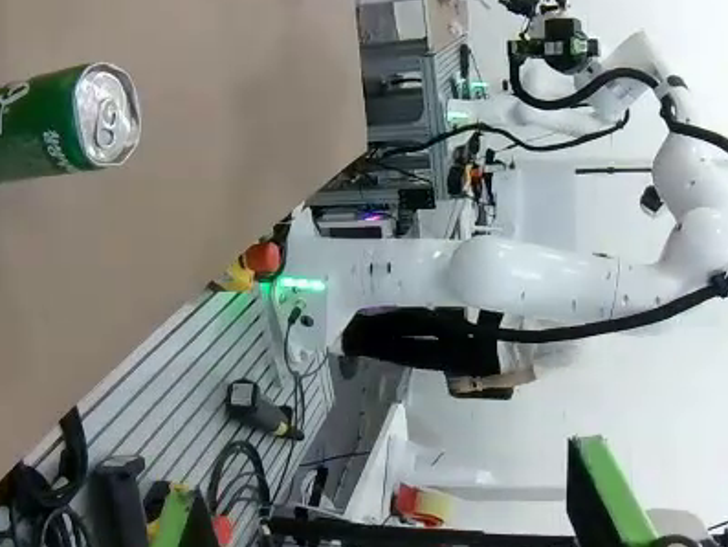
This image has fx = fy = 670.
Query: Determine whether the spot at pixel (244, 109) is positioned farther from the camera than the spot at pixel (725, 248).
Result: No
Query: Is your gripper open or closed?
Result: It's open.
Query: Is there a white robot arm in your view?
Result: Yes, there is.
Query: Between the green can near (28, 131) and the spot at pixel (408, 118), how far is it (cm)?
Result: Straight line: 254.6 cm.
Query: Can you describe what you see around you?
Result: The view is turned on its side, with a brown tabletop on the left holding a drink can. A white robot arm with black cables stretches across the right side, near a slatted metal surface with cables and a power tool on it. A person in dark trousers is partly visible behind the arm, against a pale room.
